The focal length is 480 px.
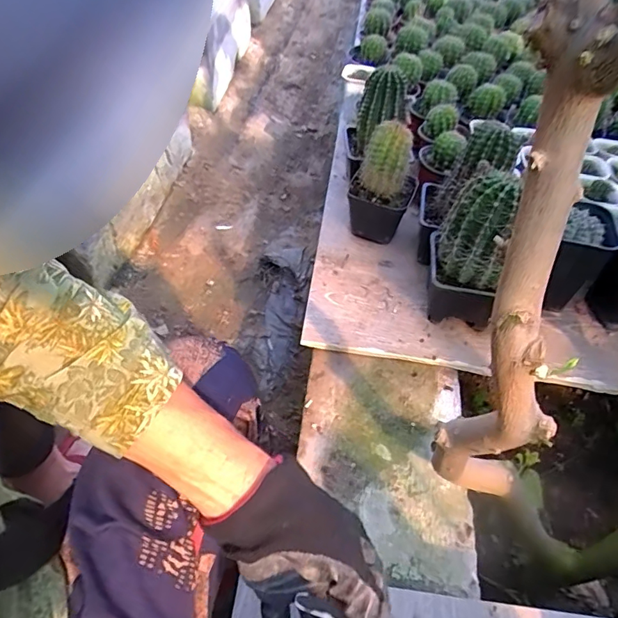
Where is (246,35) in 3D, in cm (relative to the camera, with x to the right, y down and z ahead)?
(-30.0, -131.7, 230.5)

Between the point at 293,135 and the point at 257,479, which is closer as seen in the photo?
the point at 257,479

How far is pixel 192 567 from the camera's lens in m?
0.308

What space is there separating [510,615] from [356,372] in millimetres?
303

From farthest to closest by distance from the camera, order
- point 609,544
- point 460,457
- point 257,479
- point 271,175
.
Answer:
point 271,175 → point 609,544 → point 460,457 → point 257,479

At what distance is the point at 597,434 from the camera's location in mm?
867

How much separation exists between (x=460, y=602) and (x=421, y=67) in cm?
103.6

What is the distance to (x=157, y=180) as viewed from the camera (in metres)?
1.206

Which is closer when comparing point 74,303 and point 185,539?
point 74,303

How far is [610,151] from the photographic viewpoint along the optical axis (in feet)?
2.724

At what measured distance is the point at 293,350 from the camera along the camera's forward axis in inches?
36.53

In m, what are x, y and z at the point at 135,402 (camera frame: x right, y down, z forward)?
(-0.100, 0.054, 0.274)

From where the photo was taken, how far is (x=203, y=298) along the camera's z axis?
41.60 inches

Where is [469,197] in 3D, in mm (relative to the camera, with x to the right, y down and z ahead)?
(186, -129, 554)

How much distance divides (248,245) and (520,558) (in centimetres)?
85.8

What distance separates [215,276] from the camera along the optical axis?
1116 millimetres

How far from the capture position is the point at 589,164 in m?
0.799

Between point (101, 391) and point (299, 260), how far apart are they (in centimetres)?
88.4

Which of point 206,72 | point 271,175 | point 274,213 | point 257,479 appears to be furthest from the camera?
point 206,72

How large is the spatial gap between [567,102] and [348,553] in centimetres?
28.2

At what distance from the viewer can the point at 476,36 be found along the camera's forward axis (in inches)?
44.08

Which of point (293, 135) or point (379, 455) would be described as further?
point (293, 135)

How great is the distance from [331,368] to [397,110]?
46.8cm
